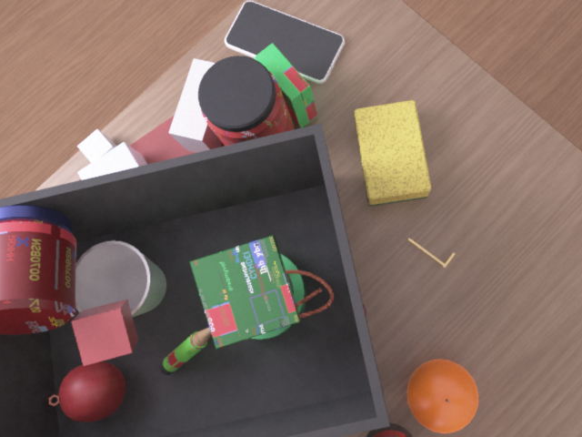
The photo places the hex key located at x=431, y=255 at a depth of 22.9 in.
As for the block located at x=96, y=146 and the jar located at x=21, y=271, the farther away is the block.
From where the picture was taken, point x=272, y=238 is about 19.8 in away.
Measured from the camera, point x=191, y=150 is 25.7 in away.
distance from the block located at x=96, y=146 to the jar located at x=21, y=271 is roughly 9.0 in
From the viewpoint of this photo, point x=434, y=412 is 19.5 in away.
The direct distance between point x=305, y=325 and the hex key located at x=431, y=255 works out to 6.5 in.
